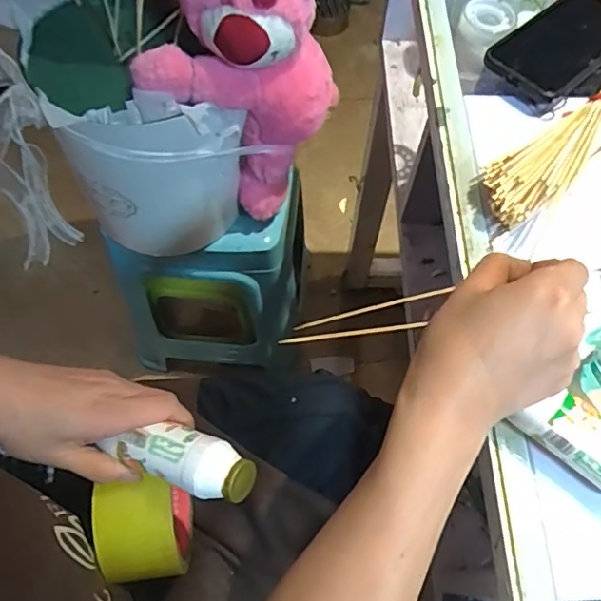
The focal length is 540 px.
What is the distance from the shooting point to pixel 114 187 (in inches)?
25.90

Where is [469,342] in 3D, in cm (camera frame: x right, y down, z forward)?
(8.3, 2.1, 26.2)

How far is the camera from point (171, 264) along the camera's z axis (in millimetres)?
824

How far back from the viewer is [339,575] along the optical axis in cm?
25.4

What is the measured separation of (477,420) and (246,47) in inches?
17.51

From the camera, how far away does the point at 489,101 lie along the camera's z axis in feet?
1.589

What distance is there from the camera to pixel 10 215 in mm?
1305

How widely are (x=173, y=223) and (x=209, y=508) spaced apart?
1.368ft

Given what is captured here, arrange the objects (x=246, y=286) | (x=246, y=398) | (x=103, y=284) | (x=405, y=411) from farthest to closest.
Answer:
(x=103, y=284), (x=246, y=286), (x=246, y=398), (x=405, y=411)

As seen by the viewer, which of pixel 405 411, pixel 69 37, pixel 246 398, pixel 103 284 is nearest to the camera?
pixel 405 411

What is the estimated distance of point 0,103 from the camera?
0.620m

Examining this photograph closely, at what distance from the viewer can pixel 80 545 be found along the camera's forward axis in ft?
1.013

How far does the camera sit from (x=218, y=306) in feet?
3.367

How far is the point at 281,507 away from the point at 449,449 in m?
0.231

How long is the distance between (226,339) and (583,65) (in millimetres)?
753

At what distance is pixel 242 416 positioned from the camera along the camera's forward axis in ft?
1.532

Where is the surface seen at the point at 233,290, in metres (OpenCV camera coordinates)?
(-0.112, -0.015, 0.918)

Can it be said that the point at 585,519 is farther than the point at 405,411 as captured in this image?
Yes

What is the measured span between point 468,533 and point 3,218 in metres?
1.257

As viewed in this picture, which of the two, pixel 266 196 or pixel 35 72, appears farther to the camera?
pixel 266 196

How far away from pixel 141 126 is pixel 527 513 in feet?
1.653

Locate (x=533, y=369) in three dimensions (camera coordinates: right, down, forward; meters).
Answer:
(0.114, 0.034, 0.257)

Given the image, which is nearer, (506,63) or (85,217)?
(506,63)
